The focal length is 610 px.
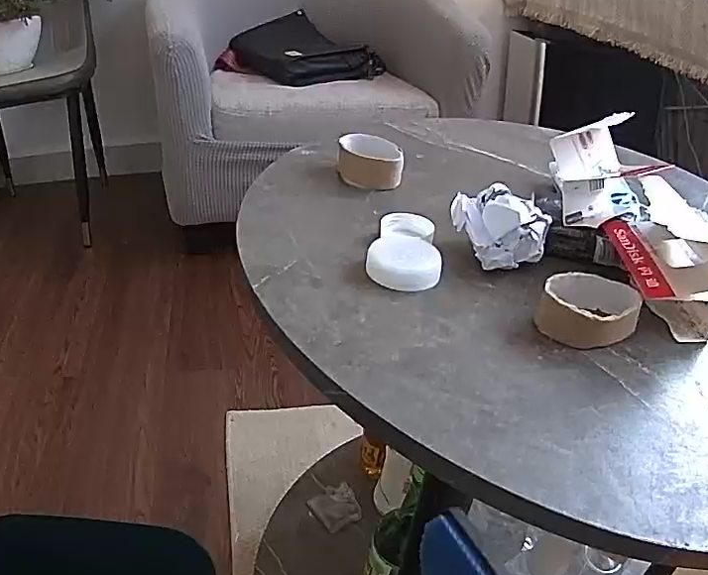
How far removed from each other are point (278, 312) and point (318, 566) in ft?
1.319

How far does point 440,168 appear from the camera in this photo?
46.4 cm

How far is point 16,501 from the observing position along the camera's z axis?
0.737 meters

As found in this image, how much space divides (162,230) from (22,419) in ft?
2.322

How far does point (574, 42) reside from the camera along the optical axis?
1.576 meters

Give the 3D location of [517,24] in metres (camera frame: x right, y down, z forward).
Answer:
(0.564, -0.821, 1.775)

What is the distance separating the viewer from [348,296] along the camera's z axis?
0.982ft

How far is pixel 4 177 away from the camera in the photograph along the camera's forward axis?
5.278 ft

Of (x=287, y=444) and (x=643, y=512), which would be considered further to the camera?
(x=287, y=444)

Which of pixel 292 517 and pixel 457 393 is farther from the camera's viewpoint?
pixel 292 517

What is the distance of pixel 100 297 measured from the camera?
3.933 feet

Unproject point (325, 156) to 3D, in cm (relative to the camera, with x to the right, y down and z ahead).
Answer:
(-1.9, -10.2, 46.9)

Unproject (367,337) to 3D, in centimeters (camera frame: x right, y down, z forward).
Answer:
(0.6, 2.2, 27.3)

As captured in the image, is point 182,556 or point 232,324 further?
point 232,324

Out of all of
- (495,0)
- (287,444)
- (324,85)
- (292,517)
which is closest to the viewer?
(292,517)

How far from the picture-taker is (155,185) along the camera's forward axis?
1725 mm

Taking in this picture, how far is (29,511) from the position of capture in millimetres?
727

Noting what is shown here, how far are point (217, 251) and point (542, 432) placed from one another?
123.7cm

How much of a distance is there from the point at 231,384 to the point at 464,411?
0.819 metres

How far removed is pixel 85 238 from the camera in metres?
1.377

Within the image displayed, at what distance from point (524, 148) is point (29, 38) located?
124.8cm

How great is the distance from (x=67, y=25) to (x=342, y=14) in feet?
2.381

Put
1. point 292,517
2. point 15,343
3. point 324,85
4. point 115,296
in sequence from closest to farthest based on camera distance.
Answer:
point 292,517 < point 15,343 < point 115,296 < point 324,85
